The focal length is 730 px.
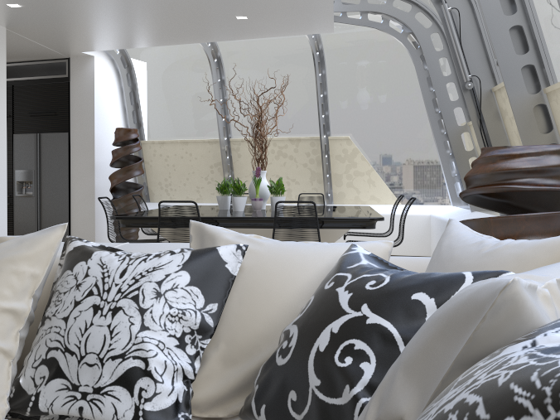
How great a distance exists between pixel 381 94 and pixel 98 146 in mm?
4145

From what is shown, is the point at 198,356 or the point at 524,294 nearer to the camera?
the point at 524,294

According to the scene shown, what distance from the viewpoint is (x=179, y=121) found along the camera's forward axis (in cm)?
1139

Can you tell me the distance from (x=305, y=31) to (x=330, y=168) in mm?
2499

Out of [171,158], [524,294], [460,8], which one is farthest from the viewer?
[171,158]

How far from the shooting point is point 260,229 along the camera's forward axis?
688 centimetres

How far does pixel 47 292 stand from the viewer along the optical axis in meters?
2.16

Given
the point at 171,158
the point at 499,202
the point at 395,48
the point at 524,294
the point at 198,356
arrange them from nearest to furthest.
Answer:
the point at 524,294 → the point at 198,356 → the point at 499,202 → the point at 395,48 → the point at 171,158

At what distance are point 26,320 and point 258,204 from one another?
5.97 meters

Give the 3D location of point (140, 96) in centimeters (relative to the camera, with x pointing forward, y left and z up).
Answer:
(1146, 220, 179)

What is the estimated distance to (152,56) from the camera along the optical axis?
436 inches

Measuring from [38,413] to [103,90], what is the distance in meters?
9.44

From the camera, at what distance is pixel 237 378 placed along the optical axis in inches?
74.2

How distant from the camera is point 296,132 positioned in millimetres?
10858

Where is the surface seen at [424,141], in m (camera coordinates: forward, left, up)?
(10.33, -2.01, 0.96)

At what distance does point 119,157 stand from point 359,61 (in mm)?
3578

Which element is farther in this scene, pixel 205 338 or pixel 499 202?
pixel 499 202

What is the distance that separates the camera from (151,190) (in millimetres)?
11859

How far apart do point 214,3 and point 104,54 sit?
3.83 metres

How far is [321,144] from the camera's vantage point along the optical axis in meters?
10.5

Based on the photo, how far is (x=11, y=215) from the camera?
1108cm

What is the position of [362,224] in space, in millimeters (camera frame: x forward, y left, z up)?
(6541, -725, -123)

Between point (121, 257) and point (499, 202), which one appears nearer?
point (121, 257)
